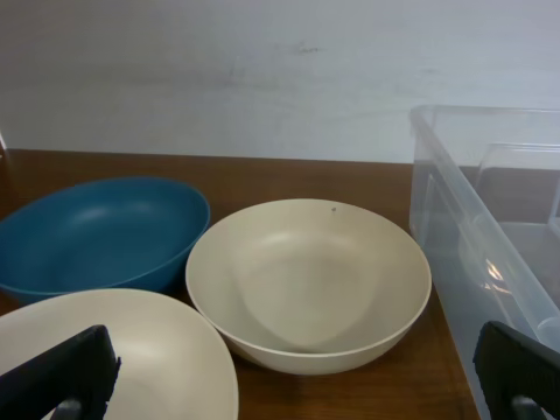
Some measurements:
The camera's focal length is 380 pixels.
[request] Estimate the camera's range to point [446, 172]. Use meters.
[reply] 0.225
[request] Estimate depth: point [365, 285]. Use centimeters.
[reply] 35.0
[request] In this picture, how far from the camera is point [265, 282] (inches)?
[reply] 14.2
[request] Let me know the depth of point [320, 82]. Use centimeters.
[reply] 56.2
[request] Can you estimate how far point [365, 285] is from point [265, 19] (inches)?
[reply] 15.5
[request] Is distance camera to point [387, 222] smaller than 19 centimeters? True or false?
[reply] False.
